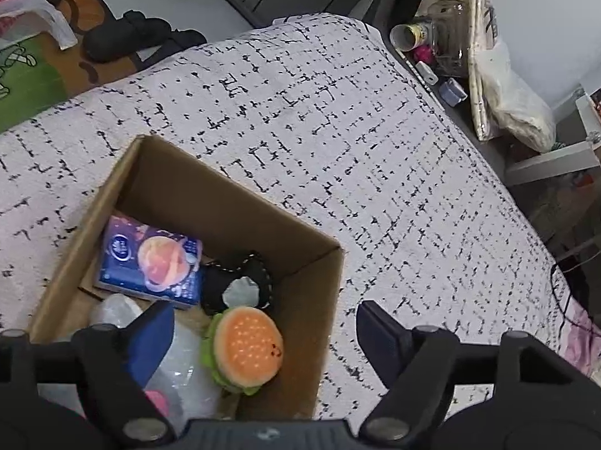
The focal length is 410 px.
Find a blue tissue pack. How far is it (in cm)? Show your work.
Location: (146, 261)
Endpoints: (101, 249), (201, 273)
Size in pixels = √((201 − 101)² + (273 − 249)²) = 103 px
Actual size ≈ 7.1 cm
Distance = focal length × actual size ÷ size in pixels = 410 × 7.1 ÷ 103 = 28.3 cm
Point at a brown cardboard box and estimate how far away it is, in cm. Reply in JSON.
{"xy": [161, 187], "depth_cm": 27.0}
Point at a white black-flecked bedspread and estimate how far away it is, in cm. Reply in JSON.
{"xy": [303, 109], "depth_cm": 46.4}
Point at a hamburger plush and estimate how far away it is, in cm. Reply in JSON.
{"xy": [241, 349], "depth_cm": 24.8}
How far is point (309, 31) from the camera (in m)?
0.570
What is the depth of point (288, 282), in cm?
31.2
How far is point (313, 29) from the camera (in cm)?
58.2
